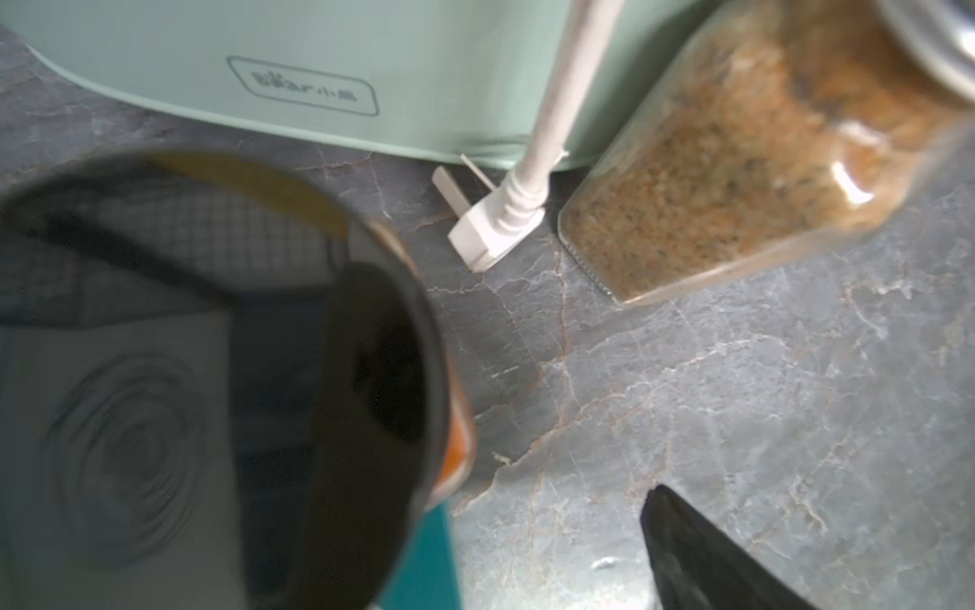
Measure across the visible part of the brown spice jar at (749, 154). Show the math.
Real span ~ 4.6 cm
Edge pixels: (668, 73), (837, 243)
Span in pixels = sqrt((837 - 668)**2 + (243 - 73)**2) = 240 px
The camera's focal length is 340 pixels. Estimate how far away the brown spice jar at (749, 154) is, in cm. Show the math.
Distance = focal length * real span / span in pixels = 340 * 4.6 / 240 = 6.5 cm
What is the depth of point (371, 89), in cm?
9.5
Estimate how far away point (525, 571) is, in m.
0.126
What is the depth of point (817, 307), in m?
0.155
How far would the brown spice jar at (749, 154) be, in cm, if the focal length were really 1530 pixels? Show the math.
Distance = focal length * real span / span in pixels = 1530 * 4.6 / 240 = 29.3 cm
